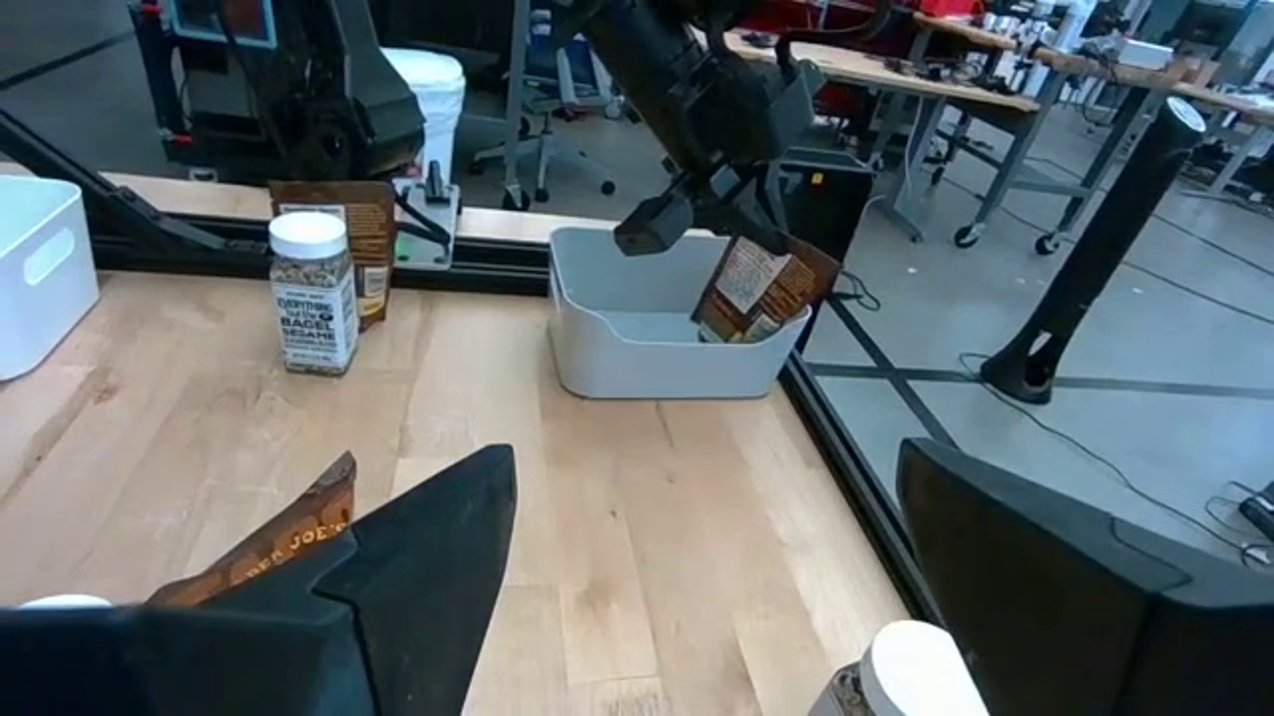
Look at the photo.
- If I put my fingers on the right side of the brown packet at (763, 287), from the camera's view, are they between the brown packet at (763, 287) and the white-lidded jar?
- no
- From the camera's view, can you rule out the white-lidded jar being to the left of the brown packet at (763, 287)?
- no
